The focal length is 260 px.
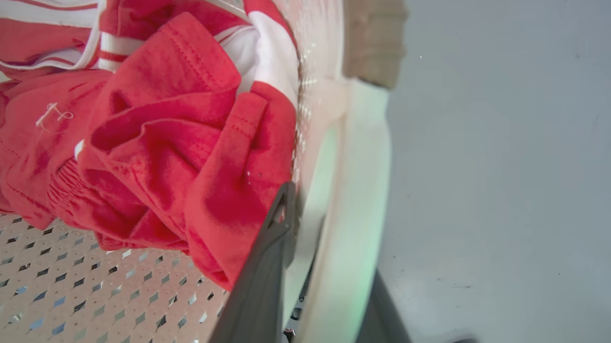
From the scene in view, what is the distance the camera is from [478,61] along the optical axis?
26.1 centimetres

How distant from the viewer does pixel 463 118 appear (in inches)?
11.09

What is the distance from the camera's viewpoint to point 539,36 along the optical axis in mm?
250

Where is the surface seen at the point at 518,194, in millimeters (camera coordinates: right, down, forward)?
(254, 27, 310)

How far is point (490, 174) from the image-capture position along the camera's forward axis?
0.303m

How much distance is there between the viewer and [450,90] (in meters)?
0.270

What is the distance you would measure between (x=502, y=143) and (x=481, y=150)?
0.074 feet

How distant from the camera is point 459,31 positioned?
251mm

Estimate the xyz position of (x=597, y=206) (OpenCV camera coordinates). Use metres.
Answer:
(0.364, 0.044, 0.314)

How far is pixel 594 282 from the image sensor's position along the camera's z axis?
356 millimetres

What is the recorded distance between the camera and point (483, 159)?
298mm

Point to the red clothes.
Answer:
(178, 144)
